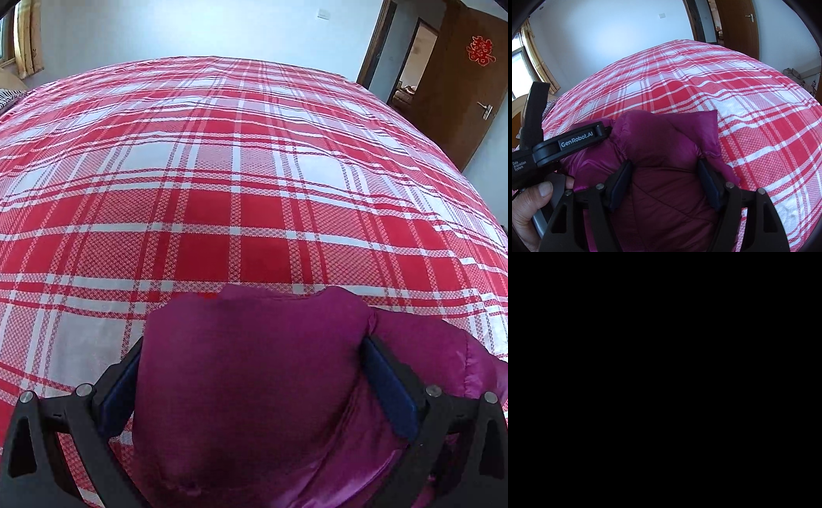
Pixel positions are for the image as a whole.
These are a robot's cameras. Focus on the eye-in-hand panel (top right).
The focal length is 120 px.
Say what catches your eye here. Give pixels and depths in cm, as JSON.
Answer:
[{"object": "bed", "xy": [744, 97], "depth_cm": 15.1}, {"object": "jacket", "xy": [667, 147], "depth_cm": 11.0}]

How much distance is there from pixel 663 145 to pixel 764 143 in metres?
0.114

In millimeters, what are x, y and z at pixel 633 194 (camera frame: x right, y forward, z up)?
(-28, 94, -57)

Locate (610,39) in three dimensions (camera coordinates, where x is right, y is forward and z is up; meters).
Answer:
(-0.823, 1.297, 1.441)

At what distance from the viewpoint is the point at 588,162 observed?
0.108 metres

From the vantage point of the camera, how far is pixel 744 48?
125.5cm

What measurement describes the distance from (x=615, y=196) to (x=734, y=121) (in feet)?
0.487

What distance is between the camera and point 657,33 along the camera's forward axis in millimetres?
1387

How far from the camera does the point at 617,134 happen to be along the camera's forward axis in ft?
0.398

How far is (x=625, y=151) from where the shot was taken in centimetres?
11.4

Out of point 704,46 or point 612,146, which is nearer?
point 612,146

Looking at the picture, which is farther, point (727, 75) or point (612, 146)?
point (727, 75)

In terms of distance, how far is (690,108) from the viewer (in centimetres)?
17.6

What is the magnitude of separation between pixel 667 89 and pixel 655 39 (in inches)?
72.41

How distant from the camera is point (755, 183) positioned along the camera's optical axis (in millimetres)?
79

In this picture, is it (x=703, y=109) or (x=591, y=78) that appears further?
(x=591, y=78)

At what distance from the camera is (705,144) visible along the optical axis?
0.111m

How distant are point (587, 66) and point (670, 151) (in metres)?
2.202
